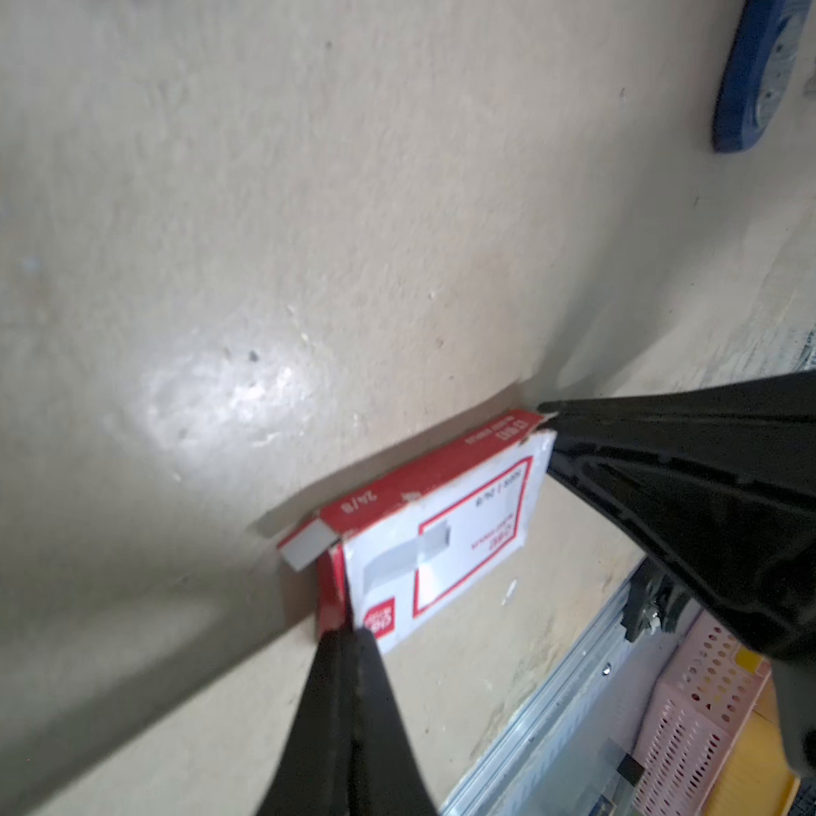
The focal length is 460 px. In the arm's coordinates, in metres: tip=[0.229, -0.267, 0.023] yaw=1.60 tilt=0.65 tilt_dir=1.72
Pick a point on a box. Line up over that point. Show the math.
Box: pixel (406, 539)
Where the gripper would land: (308, 617)
Offset right in the image ≈ 0.018 m
Offset up in the image ≈ 0.019 m
Image right, in the arm's axes = (cos(yaw), sin(yaw)) = (cos(1.60), sin(1.60)) = (-0.029, 1.000)
Image up, in the arm's axes = (-sin(yaw), cos(yaw)) = (-1.000, -0.029)
Move = offset right × image right + offset up × image up = 0.018 × (-0.029, 1.000) + 0.019 × (-1.000, -0.029) = (-0.020, 0.017) m
Goal = tip + move = (0.229, -0.267) + (-0.020, 0.017) = (0.209, -0.250) m
Distance to move = √((-0.020)² + 0.017²) = 0.026 m
Lined up before the move (within 0.02 m)? 0.026 ≥ 0.02, so no
